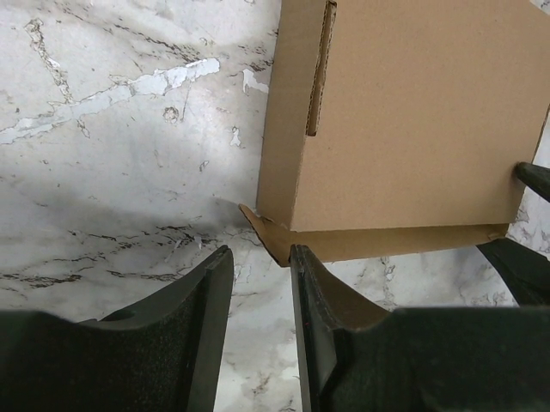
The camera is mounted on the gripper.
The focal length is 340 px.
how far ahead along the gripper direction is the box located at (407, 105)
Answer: 57 mm from the fingertips.
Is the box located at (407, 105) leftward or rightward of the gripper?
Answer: The box located at (407, 105)? right.
